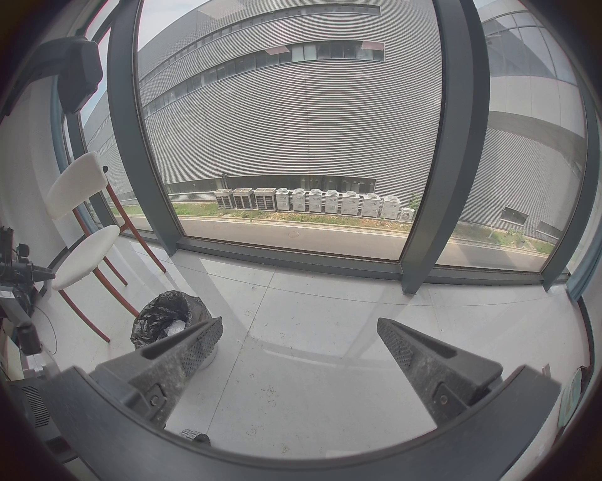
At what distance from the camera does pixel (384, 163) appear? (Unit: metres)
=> 0.524
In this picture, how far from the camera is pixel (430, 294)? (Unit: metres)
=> 0.642
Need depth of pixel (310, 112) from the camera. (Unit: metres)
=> 0.476
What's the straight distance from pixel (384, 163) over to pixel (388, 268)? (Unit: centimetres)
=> 48.4
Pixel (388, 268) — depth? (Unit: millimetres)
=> 737
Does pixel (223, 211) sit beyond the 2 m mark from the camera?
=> nope
